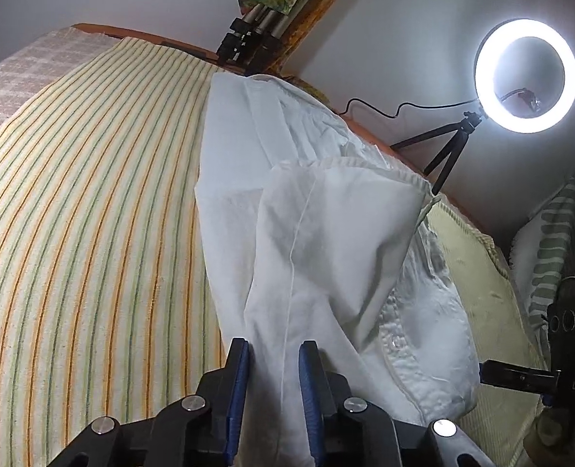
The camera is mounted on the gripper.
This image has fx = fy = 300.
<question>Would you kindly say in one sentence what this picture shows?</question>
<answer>The picture shows a gripper's view of a rumpled white cloth lying on striped yellowish fabric, with a bright ring light in the background.</answer>
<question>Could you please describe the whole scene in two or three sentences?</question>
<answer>A crumpled piece of white fabric lies on a pale yellow surface with dark stripes. Dark gripper fingers reach in from the bottom of the view, and another dark device is partly visible at the right edge. In the background, a glowing ring light stands near a black stand and a cable.</answer>
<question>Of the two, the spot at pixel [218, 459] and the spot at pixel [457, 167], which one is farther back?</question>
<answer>the spot at pixel [457, 167]</answer>
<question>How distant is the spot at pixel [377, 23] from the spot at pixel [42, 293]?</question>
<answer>53.9 cm</answer>
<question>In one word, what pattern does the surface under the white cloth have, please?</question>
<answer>Striped</answer>
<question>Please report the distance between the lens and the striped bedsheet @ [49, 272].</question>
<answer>11.3 cm</answer>
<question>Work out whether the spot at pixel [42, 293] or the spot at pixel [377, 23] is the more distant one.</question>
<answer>the spot at pixel [377, 23]</answer>
